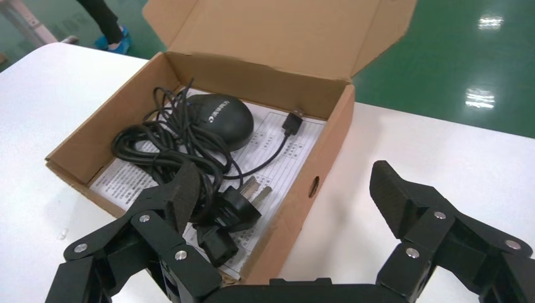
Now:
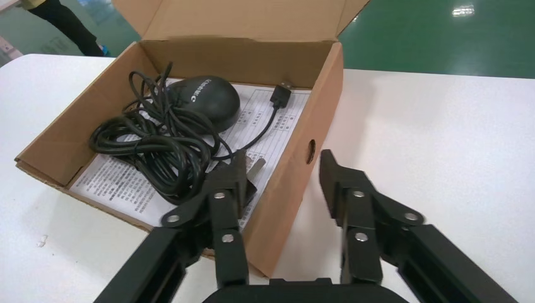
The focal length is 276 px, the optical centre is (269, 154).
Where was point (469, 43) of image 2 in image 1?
[490, 62]
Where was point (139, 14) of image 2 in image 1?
[167, 26]
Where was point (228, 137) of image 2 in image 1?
[239, 157]
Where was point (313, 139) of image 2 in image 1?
[317, 176]
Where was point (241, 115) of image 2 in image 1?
[254, 136]
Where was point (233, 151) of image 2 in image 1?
[243, 172]
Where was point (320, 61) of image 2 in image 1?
[333, 97]
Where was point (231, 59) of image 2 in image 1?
[250, 81]
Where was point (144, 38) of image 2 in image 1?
[170, 49]
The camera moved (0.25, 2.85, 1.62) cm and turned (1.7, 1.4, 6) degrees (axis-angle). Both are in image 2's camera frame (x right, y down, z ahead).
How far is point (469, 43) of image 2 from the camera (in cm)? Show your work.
Same point in image 1: (490, 62)
Lens distortion: small
Without the rotation = (490, 62) rotated by (-1.7, -1.4, -6) degrees = (467, 51)
Shift in y = 51 - 43 = 8 px, too small to triangulate
Depth by eye ≈ 116.2 cm
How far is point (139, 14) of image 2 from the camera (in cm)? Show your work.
Same point in image 1: (167, 26)
Lens distortion: small
Without the rotation = (167, 26) rotated by (-1.7, -1.4, -6) degrees = (148, 46)
Shift in y = 46 - 14 = 32 px
Pixels from centre = 46 - 154 = -108 px
Depth = (focal length · move down - pixels from centre · move ahead) / shift = (276 · 2.85 - (-108) · 1.62) / 32 = (786.6 - (-174.96)) / 32 = 961.56 / 32 = 30.0 cm
